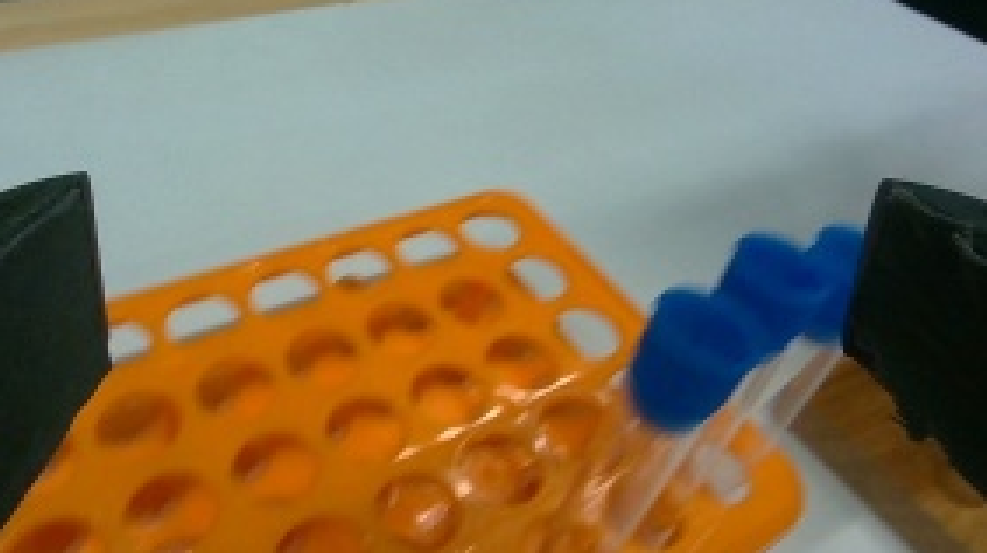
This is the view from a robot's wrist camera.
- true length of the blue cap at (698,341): 2.1cm
